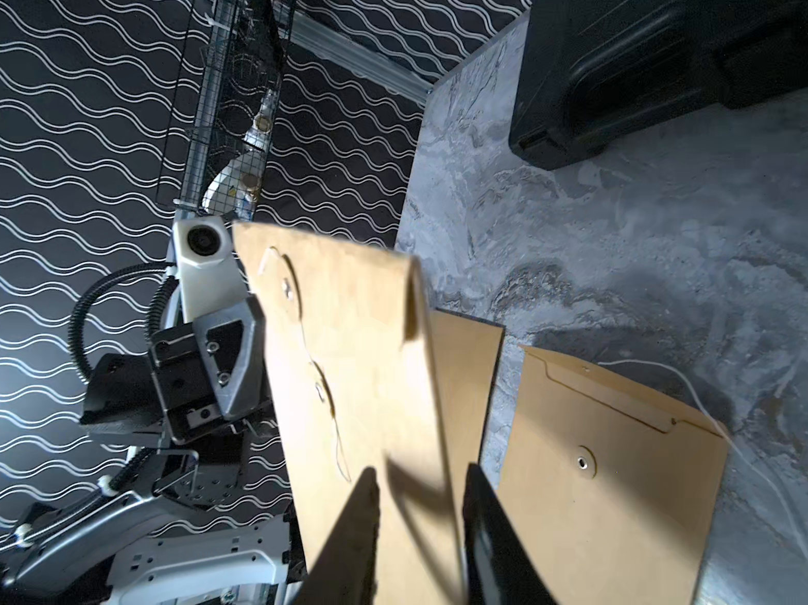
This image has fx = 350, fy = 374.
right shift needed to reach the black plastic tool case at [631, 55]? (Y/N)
Y
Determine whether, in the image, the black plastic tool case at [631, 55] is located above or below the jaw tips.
above
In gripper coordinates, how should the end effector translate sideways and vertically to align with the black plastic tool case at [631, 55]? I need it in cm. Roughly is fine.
right 15 centimetres, up 12 centimetres
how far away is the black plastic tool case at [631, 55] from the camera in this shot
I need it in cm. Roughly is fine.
25 centimetres
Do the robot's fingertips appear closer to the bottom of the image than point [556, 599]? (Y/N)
N
